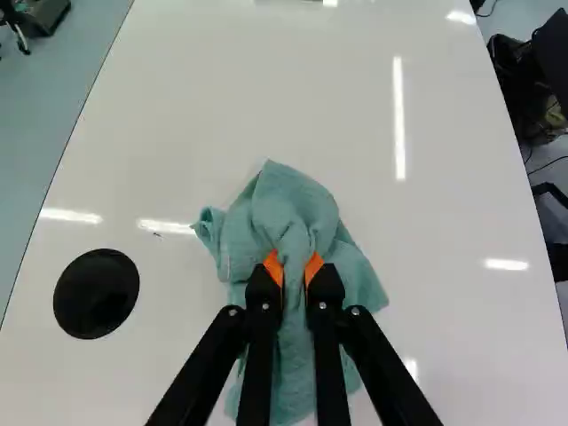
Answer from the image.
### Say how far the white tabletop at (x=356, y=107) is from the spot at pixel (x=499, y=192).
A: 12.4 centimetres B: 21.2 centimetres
B

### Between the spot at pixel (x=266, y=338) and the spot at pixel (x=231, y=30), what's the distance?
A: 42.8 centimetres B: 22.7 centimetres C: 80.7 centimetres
A

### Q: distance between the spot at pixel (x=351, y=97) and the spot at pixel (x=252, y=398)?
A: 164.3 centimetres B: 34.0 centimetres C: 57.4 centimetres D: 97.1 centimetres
B

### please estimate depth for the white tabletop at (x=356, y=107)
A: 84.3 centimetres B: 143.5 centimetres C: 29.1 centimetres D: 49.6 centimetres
C

